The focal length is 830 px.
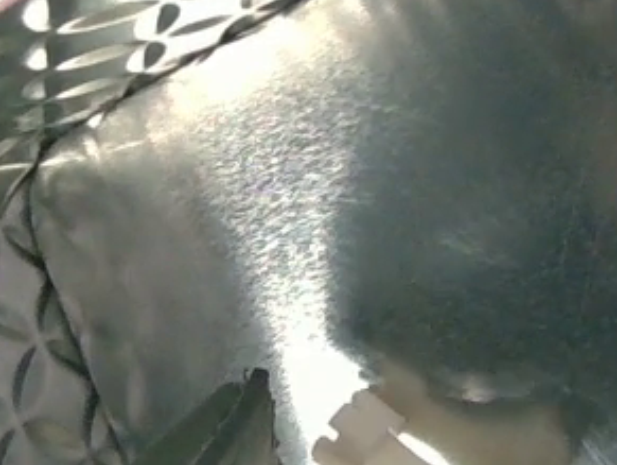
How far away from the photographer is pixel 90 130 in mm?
125

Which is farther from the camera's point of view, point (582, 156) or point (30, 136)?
point (30, 136)

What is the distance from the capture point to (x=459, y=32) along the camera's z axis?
101 mm

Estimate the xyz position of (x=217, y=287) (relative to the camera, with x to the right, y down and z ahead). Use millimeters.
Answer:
(-12, 7, 121)

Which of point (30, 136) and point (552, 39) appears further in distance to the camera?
point (30, 136)

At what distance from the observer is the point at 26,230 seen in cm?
13.1

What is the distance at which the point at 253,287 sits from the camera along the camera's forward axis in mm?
119

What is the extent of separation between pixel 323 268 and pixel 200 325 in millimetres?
21

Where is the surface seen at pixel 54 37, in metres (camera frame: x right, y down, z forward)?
(-0.025, -0.020, 0.086)

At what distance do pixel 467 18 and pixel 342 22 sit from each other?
17mm

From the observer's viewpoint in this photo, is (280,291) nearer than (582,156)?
No

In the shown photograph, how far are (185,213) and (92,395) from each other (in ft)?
0.105

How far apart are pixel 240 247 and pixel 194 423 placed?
0.039 m

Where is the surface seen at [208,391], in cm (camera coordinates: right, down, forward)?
(-1.4, 2.2, 12.5)

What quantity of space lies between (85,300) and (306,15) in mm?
54

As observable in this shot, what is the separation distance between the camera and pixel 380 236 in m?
0.110

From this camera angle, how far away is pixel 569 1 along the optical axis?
0.310 feet

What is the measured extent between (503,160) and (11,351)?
0.235ft

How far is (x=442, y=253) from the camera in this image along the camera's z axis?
0.107m

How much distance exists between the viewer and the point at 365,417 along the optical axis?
0.109 metres

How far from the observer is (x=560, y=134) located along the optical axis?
0.321 feet
